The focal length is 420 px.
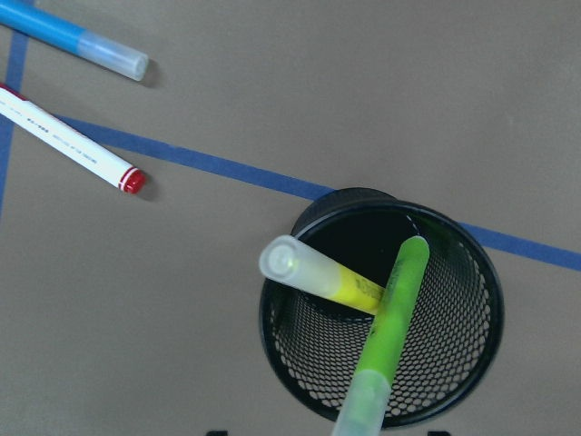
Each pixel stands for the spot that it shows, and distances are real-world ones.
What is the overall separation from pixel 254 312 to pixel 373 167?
112mm

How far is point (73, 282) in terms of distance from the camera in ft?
0.858

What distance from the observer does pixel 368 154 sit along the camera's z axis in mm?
239

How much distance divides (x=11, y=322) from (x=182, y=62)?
19.8cm

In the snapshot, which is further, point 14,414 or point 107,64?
point 14,414

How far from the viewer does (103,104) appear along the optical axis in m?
0.246

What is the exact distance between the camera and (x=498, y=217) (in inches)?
9.39

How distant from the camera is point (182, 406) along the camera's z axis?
0.268 meters

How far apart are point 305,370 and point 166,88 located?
172mm

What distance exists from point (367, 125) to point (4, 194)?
0.736ft

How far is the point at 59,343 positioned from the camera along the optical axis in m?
0.268

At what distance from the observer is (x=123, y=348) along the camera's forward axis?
0.265 m

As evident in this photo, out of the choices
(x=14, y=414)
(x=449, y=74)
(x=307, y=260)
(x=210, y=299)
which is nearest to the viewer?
(x=307, y=260)

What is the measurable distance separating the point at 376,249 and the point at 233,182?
0.091 metres

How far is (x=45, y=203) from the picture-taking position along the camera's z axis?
0.840 feet

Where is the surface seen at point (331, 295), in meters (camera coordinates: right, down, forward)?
(0.016, 0.032, 0.167)

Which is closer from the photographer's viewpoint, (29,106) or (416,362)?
(416,362)

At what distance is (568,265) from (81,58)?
306 mm

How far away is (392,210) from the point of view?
14.7 cm

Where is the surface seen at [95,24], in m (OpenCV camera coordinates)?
(-0.112, -0.111, 0.240)

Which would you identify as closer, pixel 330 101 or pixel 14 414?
pixel 330 101

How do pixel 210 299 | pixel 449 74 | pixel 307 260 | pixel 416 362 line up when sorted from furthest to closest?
pixel 210 299, pixel 449 74, pixel 416 362, pixel 307 260

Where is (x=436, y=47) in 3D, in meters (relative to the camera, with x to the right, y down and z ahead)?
(0.079, -0.092, 0.228)
